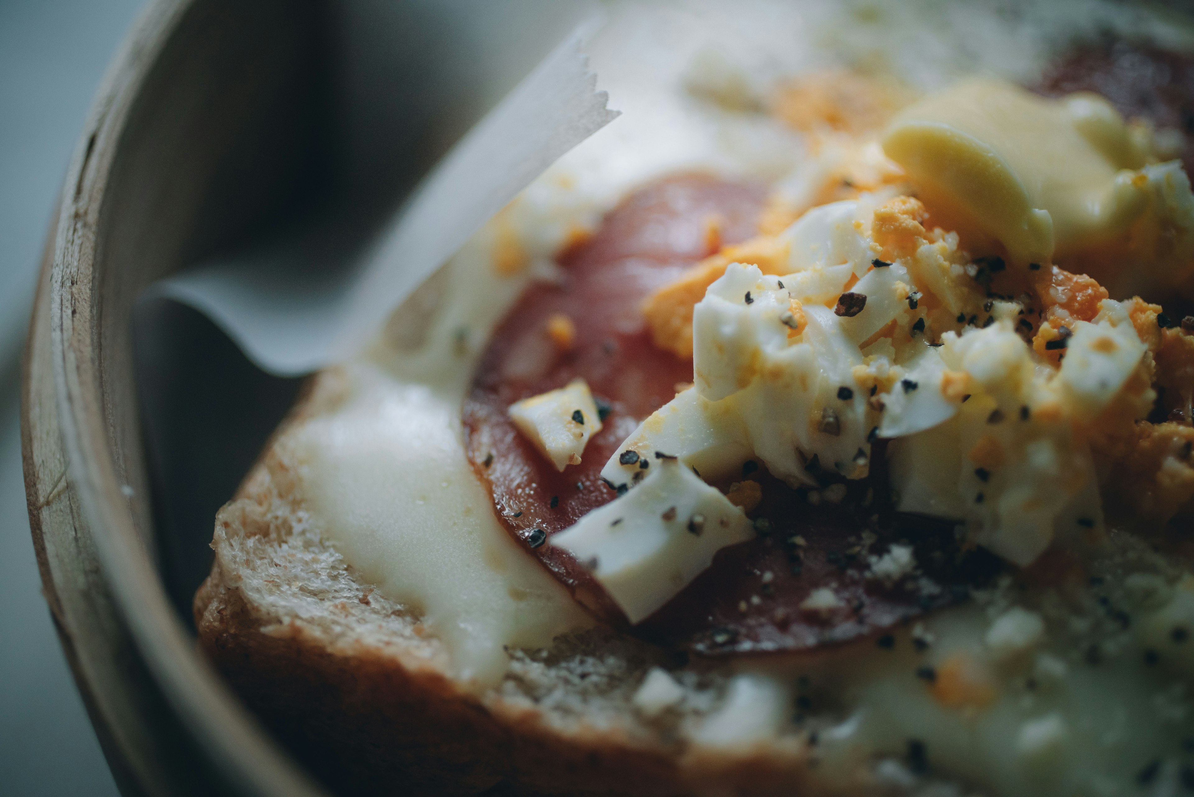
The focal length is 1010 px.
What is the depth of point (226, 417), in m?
0.127
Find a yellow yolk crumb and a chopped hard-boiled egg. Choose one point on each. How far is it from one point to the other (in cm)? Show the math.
Yellow yolk crumb: at (694, 287), depth ≈ 10.2 cm
Chopped hard-boiled egg: at (899, 382), depth ≈ 8.5 cm
Difference in the image plane ≈ 1.8 cm
Depth difference = 10.2 − 8.5 = 1.7 cm
Straight-line distance = √(difference in the image plane² + depth difference²) = √(1.8² + 1.7²) = 2.5 cm
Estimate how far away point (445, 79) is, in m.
0.128
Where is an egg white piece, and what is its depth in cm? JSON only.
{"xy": [654, 538], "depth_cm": 8.4}
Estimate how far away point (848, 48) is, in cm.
15.0
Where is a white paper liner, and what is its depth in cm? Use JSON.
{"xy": [424, 232], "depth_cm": 12.1}
